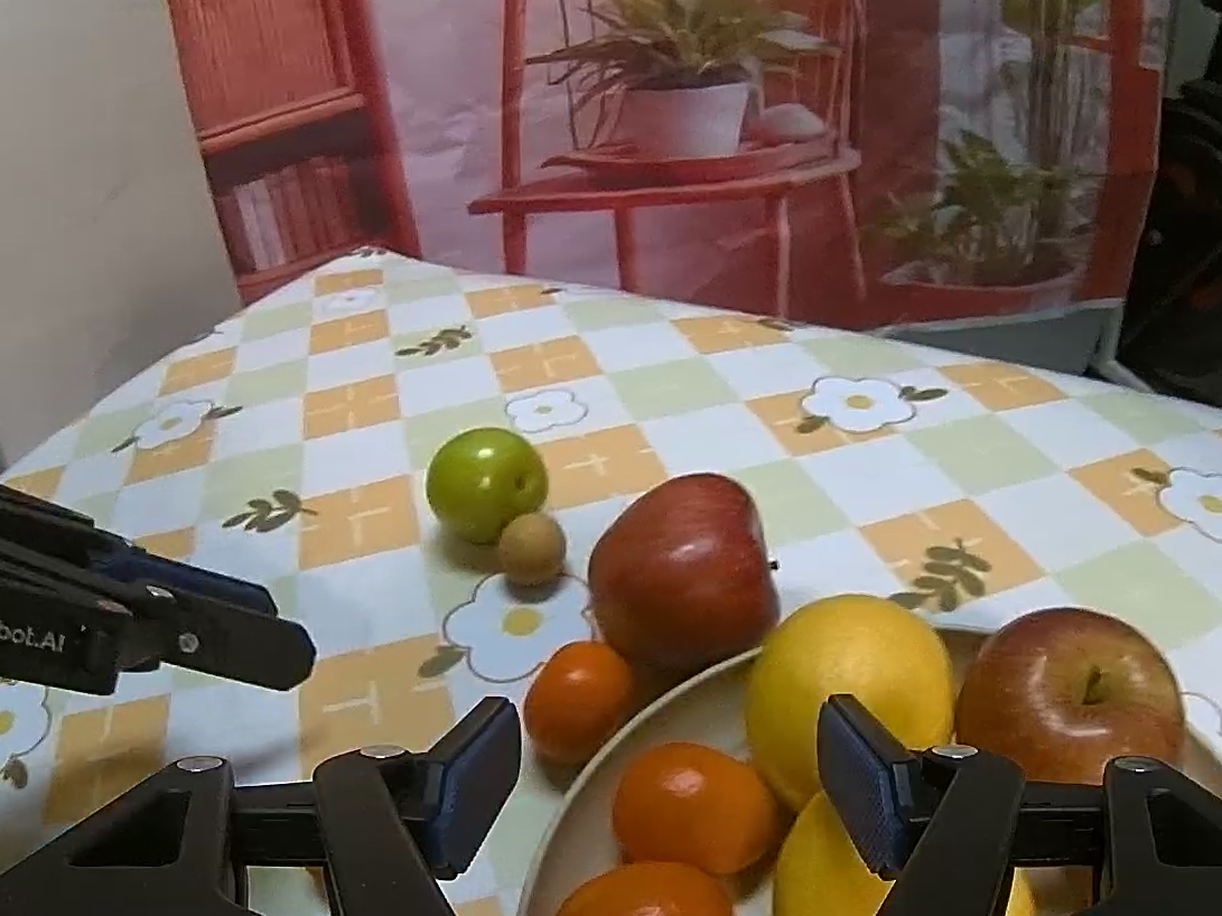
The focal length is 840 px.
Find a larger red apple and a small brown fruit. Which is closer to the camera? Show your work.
Larger red apple: pixel (684, 569), depth ≈ 23.7 cm
Small brown fruit: pixel (530, 549), depth ≈ 29.9 cm
Compare the depths: 23.7 < 29.9
Answer: larger red apple
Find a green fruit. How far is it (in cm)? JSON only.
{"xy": [485, 482], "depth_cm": 30.8}
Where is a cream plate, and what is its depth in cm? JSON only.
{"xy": [584, 798], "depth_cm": 20.7}
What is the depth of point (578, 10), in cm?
73.9
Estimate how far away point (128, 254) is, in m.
0.993
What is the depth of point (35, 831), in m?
0.219
